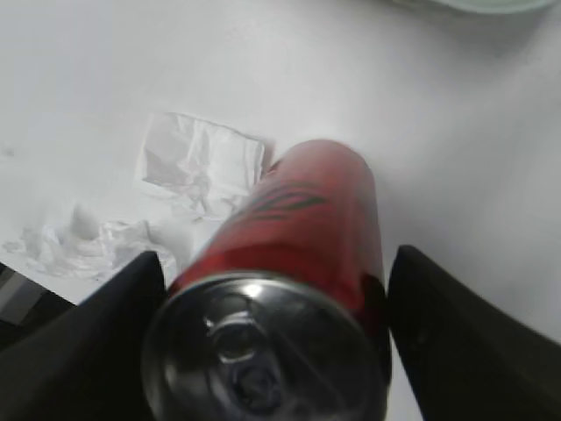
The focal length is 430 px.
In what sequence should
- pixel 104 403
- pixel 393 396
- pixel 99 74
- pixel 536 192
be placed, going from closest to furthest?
pixel 104 403 < pixel 536 192 < pixel 99 74 < pixel 393 396

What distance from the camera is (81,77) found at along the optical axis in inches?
9.14

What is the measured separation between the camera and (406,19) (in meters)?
0.194

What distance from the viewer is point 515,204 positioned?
208mm

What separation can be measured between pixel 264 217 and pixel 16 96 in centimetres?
20.3

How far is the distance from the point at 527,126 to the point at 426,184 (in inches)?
1.98

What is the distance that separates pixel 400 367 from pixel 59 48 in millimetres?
256

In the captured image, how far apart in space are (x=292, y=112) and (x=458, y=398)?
0.516 feet

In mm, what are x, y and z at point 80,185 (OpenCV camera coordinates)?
(-118, -5, 252)

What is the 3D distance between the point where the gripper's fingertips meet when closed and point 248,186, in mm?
99

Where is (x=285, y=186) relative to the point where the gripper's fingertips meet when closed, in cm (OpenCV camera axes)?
(0.2, -2.8, 1.8)

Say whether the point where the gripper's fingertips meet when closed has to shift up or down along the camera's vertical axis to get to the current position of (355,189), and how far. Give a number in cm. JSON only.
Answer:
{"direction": "up", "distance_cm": 2.7}

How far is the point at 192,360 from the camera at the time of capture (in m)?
0.092

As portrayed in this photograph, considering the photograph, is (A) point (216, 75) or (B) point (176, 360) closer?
(B) point (176, 360)

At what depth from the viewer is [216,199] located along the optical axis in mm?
220

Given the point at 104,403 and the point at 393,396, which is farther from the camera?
the point at 393,396

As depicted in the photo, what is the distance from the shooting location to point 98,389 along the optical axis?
0.080 metres

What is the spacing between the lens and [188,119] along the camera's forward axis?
22.4cm

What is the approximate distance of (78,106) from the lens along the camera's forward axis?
23.7 cm

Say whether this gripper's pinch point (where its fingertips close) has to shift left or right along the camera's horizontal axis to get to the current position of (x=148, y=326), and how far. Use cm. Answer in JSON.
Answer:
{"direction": "left", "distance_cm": 3.1}

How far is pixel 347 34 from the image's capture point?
0.200 m

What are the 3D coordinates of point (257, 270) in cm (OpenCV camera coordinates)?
(-0.5, 1.5, 8.7)

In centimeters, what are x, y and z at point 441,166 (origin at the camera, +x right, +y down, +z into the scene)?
(7.7, -1.4, 21.0)

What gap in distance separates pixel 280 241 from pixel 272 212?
19mm

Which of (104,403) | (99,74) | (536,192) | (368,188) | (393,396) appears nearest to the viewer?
(104,403)

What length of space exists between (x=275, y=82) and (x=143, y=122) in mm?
76

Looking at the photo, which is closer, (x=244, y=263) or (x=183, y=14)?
(x=244, y=263)
